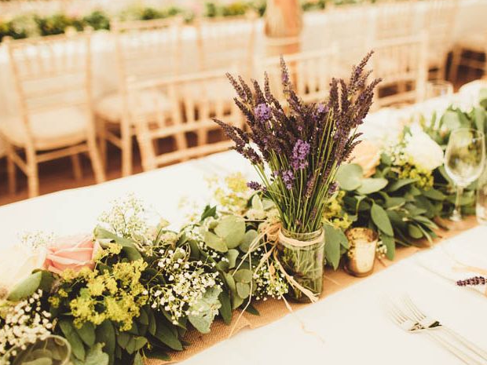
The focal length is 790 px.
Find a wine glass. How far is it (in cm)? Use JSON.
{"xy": [463, 162], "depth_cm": 180.2}
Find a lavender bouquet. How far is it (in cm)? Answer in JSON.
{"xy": [300, 161], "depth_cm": 139.2}
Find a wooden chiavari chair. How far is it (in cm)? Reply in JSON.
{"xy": [50, 106], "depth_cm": 373.8}
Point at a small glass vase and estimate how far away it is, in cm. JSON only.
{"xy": [302, 261], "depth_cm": 154.7}
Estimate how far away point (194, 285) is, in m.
1.470
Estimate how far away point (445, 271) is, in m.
1.665
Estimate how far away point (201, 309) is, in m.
1.454
